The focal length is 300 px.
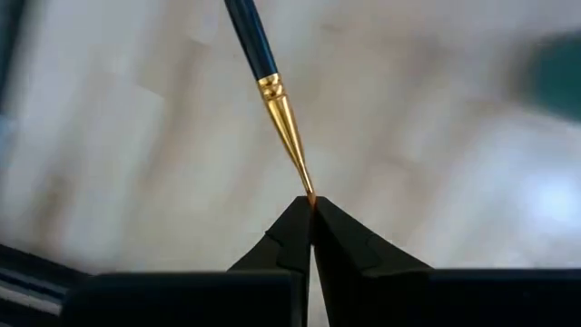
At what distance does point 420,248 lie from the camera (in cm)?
25.8

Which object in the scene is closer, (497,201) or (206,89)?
(206,89)

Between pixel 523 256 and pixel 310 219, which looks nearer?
pixel 310 219

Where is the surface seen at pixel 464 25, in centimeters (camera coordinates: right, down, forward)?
(12.5, -9.5, 20.8)

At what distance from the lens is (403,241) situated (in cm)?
25.6

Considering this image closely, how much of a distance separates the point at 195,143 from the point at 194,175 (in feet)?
0.084

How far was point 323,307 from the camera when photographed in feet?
0.894

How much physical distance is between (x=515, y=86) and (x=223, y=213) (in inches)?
9.70

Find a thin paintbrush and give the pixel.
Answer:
(271, 100)

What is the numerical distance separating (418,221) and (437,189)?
0.103ft

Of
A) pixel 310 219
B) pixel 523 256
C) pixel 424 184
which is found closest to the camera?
pixel 310 219

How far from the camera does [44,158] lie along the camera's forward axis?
8.77 inches

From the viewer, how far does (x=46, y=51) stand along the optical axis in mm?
202

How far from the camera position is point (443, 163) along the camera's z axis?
0.236 metres

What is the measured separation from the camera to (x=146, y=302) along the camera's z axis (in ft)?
0.115

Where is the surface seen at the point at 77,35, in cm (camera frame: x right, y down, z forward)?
(-14.4, -8.5, 20.0)

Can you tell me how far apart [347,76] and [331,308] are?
0.171 meters

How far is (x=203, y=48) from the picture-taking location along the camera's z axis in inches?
8.09
